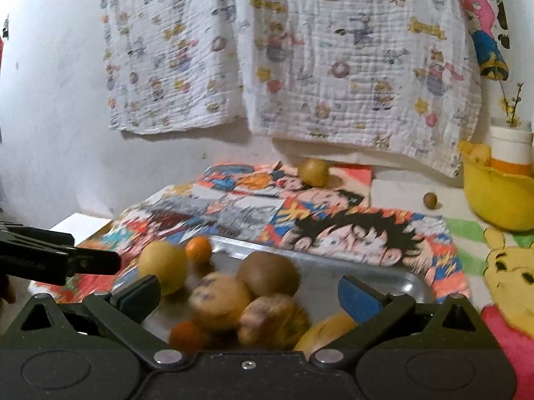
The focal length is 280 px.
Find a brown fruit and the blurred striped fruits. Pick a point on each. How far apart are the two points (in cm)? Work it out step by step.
Brown fruit: at (268, 274), depth ≈ 23.7 cm
Blurred striped fruits: at (220, 301), depth ≈ 20.9 cm
Offset across the image ≈ 4.3 cm
Depth offset = 23.7 − 20.9 = 2.8 cm
Total distance = √(offset across the image² + depth offset²) = √(4.3² + 2.8²) = 5.1 cm
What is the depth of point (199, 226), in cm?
40.2
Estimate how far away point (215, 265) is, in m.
0.325
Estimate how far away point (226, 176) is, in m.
0.596
